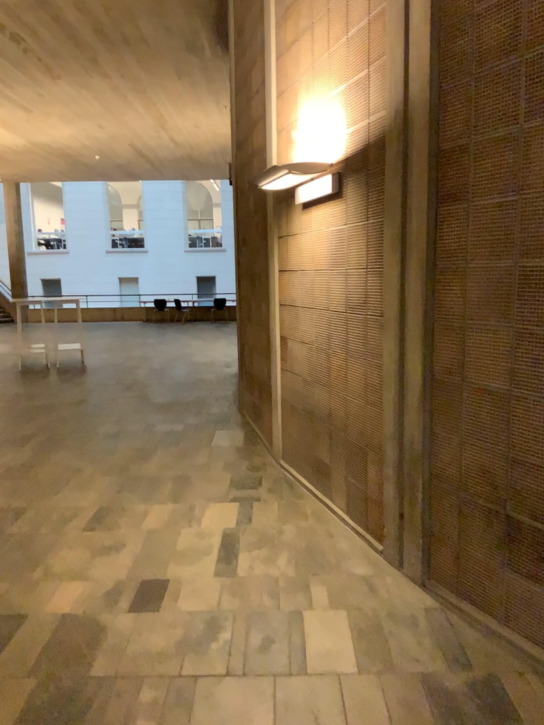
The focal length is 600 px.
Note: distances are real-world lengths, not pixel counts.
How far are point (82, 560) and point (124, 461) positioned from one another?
170 cm

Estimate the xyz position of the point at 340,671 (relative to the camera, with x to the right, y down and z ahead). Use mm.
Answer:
(262, 1217, 2359)

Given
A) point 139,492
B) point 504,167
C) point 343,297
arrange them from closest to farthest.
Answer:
point 504,167, point 343,297, point 139,492

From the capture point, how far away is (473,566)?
264cm

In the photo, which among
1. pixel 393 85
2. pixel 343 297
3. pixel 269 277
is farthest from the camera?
pixel 269 277

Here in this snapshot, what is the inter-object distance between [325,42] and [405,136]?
117 cm

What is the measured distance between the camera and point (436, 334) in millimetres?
2754

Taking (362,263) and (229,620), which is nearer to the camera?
(229,620)

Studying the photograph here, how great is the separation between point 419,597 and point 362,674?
63 centimetres

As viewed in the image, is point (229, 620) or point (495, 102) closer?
point (495, 102)

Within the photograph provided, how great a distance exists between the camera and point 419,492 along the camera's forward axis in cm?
291

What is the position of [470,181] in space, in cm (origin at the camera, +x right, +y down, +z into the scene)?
(81, -74, 249)

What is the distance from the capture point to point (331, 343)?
378cm

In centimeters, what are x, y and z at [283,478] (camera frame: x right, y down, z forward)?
(8, 90, 459)

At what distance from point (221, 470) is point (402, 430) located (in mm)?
2112

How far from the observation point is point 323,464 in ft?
13.3

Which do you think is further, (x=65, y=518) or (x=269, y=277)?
(x=269, y=277)

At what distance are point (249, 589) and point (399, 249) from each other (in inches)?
71.3

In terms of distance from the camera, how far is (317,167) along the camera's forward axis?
11.3 feet

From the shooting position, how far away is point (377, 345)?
126 inches

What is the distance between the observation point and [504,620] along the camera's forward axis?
250 centimetres

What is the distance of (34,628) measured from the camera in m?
2.66

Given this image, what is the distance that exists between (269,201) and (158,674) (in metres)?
3.54
